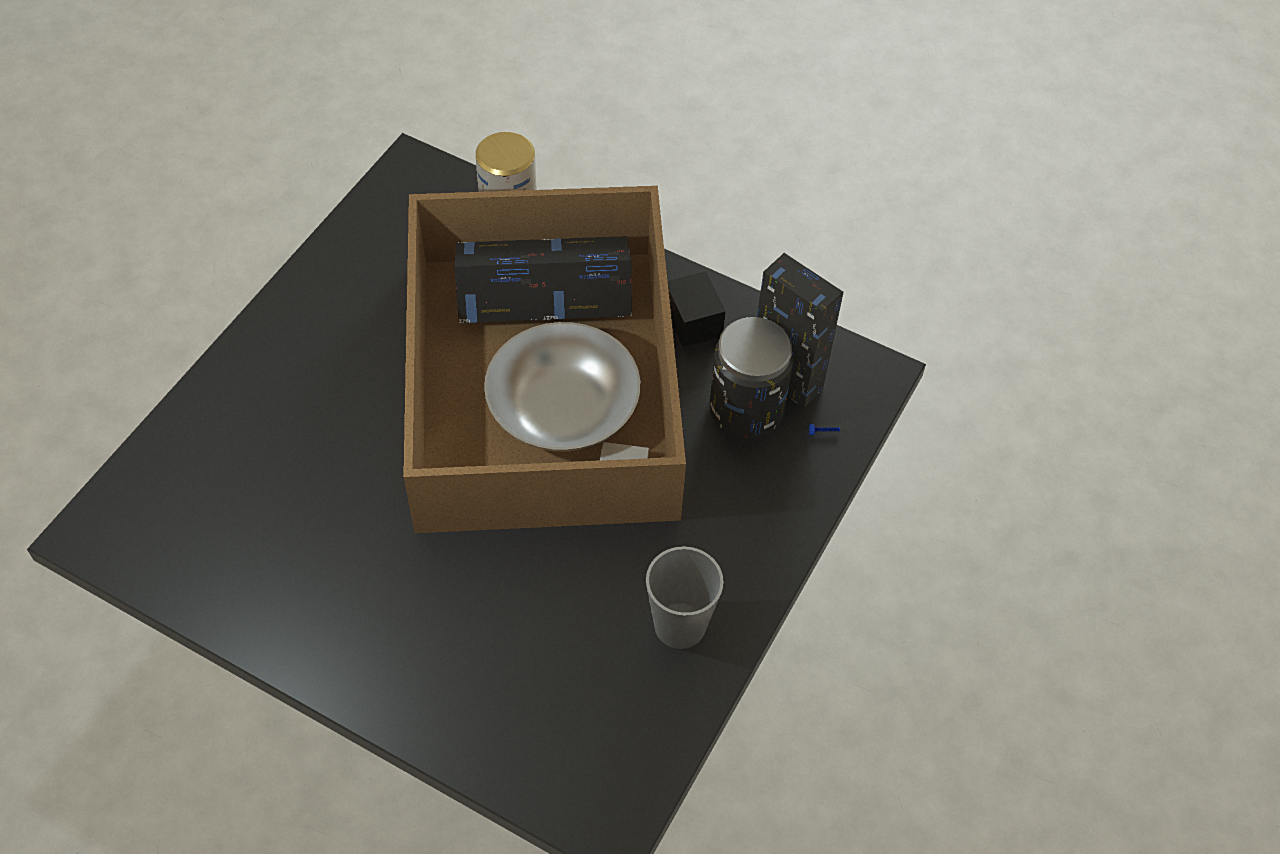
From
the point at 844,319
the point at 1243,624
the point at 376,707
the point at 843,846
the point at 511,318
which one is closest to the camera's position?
the point at 376,707

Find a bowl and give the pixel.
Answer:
(562, 386)

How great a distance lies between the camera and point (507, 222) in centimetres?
187.9

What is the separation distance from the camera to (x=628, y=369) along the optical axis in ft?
5.903

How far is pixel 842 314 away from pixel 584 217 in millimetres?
1224

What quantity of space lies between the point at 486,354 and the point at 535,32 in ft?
5.820

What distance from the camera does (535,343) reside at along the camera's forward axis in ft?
5.985

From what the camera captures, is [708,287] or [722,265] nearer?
[708,287]

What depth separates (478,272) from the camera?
181.0 centimetres

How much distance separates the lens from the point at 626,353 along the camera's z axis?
1.798 meters

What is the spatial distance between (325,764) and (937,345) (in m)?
1.389

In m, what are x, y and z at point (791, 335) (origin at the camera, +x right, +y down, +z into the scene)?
(0.172, -0.104, 1.742)

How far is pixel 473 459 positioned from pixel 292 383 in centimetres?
24.7

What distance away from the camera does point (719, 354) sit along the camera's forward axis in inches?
67.59

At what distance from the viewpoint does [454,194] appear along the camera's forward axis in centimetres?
184.1

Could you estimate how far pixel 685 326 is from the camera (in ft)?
6.028

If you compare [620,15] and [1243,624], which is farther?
[620,15]

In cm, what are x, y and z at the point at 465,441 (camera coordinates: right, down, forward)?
(-20.3, 1.7, 178.4)
